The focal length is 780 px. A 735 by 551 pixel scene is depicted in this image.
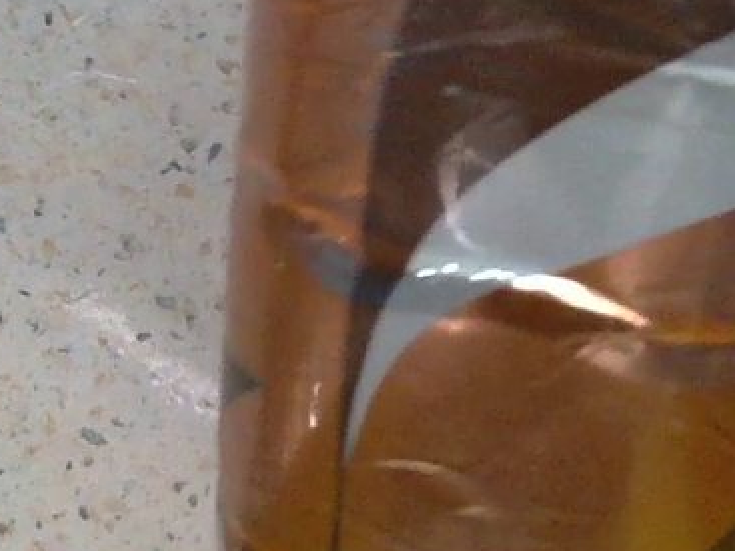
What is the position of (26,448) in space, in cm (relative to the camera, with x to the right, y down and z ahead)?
(-5.7, 2.9, 13.3)

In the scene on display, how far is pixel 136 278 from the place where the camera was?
0.124 meters

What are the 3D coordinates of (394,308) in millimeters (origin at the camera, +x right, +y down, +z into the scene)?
(2, 3, 63)

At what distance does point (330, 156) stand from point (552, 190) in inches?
0.71

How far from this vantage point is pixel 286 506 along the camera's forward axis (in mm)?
70

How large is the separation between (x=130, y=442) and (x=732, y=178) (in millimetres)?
103

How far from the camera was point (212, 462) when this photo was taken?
5.01 inches

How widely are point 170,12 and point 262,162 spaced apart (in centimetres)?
5.8

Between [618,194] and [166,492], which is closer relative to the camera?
[618,194]

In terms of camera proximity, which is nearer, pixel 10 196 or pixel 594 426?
pixel 594 426

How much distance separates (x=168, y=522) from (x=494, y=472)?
8.4cm

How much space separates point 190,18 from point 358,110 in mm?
64

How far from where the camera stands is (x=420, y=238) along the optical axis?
62 millimetres

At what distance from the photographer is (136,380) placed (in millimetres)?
127

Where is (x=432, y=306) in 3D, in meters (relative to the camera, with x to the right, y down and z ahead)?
(0.005, 0.002, 0.062)

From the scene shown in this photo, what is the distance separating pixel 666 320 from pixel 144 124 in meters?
0.086

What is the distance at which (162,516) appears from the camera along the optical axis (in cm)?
13.0

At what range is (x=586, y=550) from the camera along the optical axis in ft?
0.207

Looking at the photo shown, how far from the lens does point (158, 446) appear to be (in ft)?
0.421

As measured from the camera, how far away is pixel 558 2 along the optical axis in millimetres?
59
